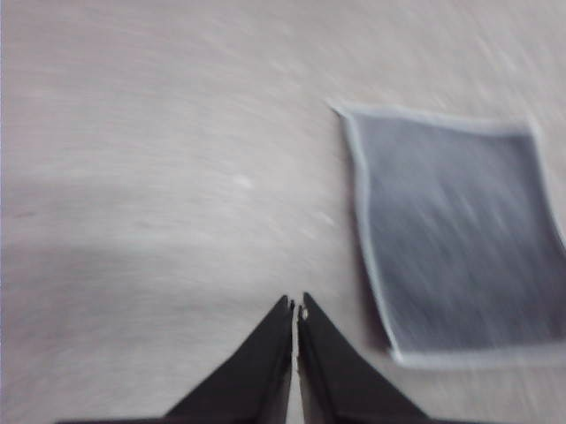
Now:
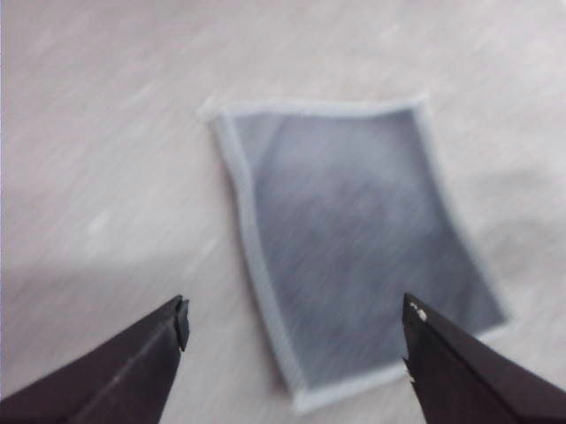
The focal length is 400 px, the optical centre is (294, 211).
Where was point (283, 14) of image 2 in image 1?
[413, 28]
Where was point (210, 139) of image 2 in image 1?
[338, 127]
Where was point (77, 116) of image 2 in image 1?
[239, 94]
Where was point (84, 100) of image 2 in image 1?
[245, 82]
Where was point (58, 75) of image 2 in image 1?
[228, 60]
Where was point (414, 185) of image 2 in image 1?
[523, 198]
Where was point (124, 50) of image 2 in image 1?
[278, 46]
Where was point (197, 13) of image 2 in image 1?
[339, 21]
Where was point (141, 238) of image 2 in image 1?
[277, 198]
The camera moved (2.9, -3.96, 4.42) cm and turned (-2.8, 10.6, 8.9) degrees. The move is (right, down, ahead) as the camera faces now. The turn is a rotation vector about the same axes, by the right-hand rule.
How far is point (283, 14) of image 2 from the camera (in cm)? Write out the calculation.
Same point in image 1: (413, 28)
Lens distortion: small
Corrected for the turn = (413, 28) rotated by (2.8, -10.6, -8.9) degrees = (307, -1)
Shift in x = 307 - 283 = 24 px
Pixels from centre = 307 - 294 = 13 px
Depth = (focal length × move right - pixels from centre × move ahead) / shift = (400 × 2.9 - 13 × 4.42) / 24 = (1160 - 57.46) / 24 = 1102.54 / 24 = 45.9 cm
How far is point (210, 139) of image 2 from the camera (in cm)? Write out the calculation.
Same point in image 1: (338, 127)
Lens distortion: small
Corrected for the turn = (338, 127) rotated by (2.8, -10.6, -8.9) degrees = (249, 106)
Shift in x = 249 - 210 = 39 px
Pixels from centre = 249 - 294 = -45 px
Depth = (focal length × move right - pixels from centre × move ahead) / shift = (400 × 2.9 - (-45) × 4.42) / 39 = (1160 - (-198.9)) / 39 = 1358.9 / 39 = 34.8 cm
